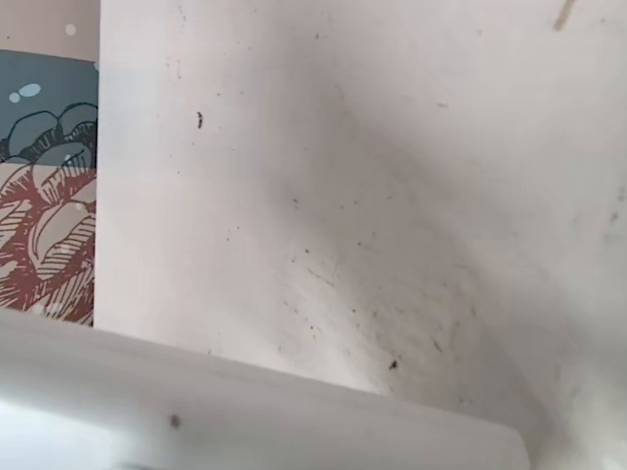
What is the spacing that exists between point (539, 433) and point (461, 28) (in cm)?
8.3

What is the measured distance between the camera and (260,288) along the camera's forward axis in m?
0.23

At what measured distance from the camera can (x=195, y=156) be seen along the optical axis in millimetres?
290

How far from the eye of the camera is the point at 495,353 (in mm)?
126

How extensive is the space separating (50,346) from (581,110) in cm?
10.3

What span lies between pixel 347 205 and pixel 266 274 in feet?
0.19

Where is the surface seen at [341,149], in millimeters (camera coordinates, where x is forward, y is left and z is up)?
(178, -9, 23)

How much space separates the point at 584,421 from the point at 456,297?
3.9 cm

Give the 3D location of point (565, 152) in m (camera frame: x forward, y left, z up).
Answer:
(0.110, -0.048, 0.014)

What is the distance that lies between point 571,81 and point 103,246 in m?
0.42

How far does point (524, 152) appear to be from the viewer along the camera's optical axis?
0.387 feet

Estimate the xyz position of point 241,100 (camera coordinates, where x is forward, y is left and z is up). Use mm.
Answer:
(242, 27, 49)

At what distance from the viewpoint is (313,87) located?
192mm

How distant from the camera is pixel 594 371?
0.10 meters

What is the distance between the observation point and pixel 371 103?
16.4cm

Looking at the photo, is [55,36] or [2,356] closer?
[2,356]

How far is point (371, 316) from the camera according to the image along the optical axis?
166mm

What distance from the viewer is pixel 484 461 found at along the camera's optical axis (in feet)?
0.35

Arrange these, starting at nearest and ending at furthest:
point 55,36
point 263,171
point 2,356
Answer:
point 2,356
point 263,171
point 55,36

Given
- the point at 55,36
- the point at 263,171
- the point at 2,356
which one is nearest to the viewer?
the point at 2,356

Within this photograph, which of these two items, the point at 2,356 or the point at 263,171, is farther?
the point at 263,171

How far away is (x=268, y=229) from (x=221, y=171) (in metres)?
0.05

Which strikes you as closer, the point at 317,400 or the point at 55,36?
the point at 317,400
